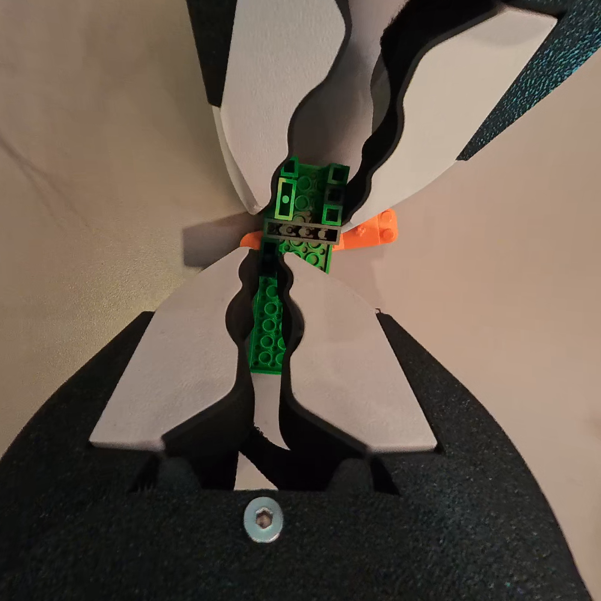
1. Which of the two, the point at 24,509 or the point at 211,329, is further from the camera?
The point at 211,329
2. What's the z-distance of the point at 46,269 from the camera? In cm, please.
14.2 cm
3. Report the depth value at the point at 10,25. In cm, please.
11.7 cm
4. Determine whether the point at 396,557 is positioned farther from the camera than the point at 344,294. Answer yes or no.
No
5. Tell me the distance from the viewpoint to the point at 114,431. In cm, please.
6.3 cm
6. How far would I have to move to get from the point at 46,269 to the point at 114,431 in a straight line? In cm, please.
11.7 cm
